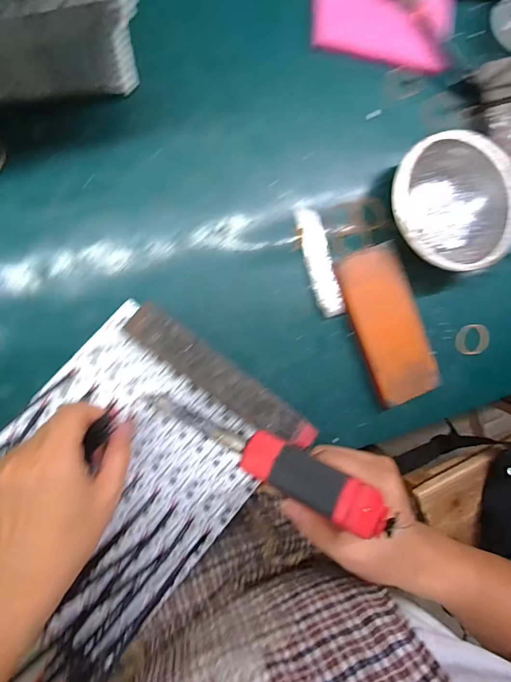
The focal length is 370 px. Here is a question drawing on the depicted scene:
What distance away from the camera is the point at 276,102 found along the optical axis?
14.10 inches

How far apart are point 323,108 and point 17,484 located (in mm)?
408

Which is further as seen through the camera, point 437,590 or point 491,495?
point 491,495

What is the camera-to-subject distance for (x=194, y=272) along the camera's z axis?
33.4 cm

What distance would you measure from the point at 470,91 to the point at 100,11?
350 millimetres

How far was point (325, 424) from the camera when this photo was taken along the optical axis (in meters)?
0.363

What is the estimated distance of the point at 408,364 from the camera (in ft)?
1.172

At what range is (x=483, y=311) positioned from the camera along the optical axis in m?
0.399

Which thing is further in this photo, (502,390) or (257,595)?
(502,390)

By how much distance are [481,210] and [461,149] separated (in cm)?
6.2

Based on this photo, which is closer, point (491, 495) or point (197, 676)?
point (197, 676)

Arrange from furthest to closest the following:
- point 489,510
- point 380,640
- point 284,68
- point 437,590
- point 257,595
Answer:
point 489,510
point 284,68
point 257,595
point 437,590
point 380,640

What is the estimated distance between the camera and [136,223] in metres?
0.328

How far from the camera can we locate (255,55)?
353 millimetres

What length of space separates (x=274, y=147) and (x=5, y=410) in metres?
0.329

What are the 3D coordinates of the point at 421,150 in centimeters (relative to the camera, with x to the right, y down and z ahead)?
(15.2, -17.4, 34.1)

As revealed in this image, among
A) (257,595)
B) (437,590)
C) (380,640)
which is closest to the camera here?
(380,640)

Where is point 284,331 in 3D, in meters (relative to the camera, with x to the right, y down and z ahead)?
(0.027, -0.009, 0.352)

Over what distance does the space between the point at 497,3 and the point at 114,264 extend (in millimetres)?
492

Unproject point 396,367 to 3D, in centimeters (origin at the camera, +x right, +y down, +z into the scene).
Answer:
(13.4, 2.5, 35.4)

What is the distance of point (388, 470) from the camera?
0.271 metres

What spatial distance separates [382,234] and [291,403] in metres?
0.189

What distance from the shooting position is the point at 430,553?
11.13 inches
